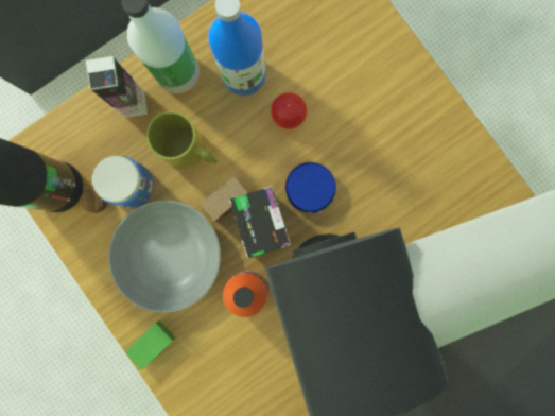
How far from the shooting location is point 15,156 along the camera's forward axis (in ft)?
2.586

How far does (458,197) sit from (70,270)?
670mm

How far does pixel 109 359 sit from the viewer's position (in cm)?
163.0

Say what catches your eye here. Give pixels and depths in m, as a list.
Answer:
- can [310,188]: 0.988 m
- bowl [163,256]: 1.015 m
- jar [122,182]: 0.927 m
- bottle [16,176]: 0.786 m

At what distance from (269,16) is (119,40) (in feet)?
2.570

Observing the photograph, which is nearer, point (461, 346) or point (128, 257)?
point (461, 346)

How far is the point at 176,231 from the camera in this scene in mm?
1016

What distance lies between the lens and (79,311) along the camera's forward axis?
163.9cm

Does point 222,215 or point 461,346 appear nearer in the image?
point 461,346

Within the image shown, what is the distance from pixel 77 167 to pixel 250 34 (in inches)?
15.97

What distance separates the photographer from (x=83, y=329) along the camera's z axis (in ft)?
5.368

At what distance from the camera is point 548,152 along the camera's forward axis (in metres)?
1.650

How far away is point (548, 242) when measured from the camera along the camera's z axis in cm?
40.4

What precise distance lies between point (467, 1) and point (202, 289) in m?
1.199

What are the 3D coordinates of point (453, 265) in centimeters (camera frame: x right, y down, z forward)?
(11.6, 3.8, 39.1)

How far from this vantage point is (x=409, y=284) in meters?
0.379

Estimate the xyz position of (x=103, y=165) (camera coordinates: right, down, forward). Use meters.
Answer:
(-0.268, -0.066, 0.929)
